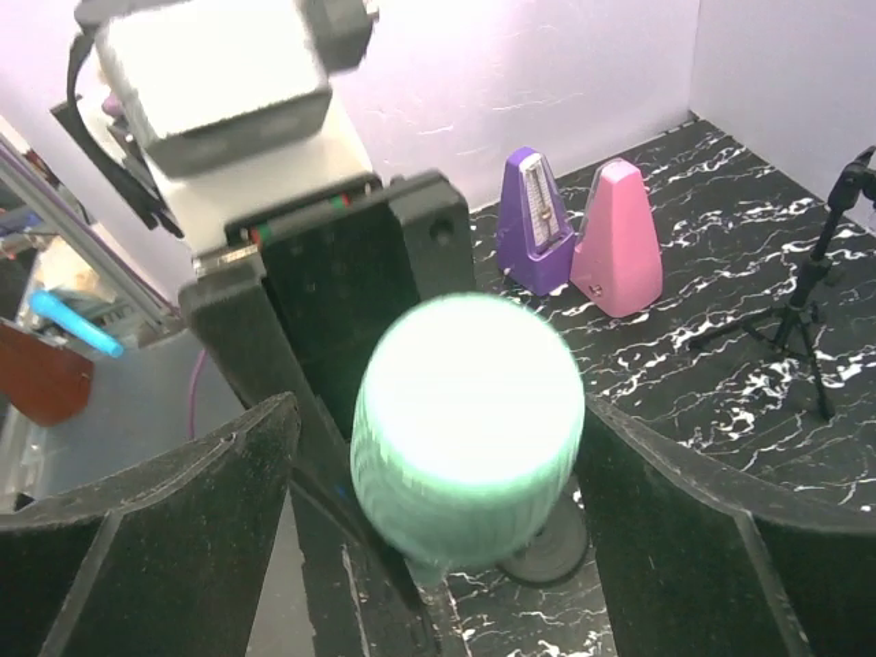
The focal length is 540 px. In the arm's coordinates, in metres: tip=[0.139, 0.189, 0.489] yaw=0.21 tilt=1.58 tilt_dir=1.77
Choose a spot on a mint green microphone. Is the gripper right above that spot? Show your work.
Mint green microphone: at (470, 420)
Where the gripper would land: below the image
Error right in the image ≈ 0.017 m
Error up in the image ≈ -0.038 m (measured parallel to the ground, though from here the point appears above the landing spot)
Image right, in the arm's axes = (cos(yaw), sin(yaw)) = (cos(0.21), sin(0.21)) = (0.978, 0.208)
Image up, in the arm's axes = (-sin(yaw), cos(yaw)) = (-0.208, 0.978)
Move = error right · image right + error up · image up = 0.017 · (0.978, 0.208) + (-0.038) · (-0.208, 0.978) = (0.025, -0.034) m
Goal = tip + move = (0.139, 0.189) + (0.025, -0.034) = (0.164, 0.155) m
Distance to move = √(0.025² + (-0.034)²) = 0.042 m
Lined up (within 0.02 m)? 0.042 ≥ 0.02, so no
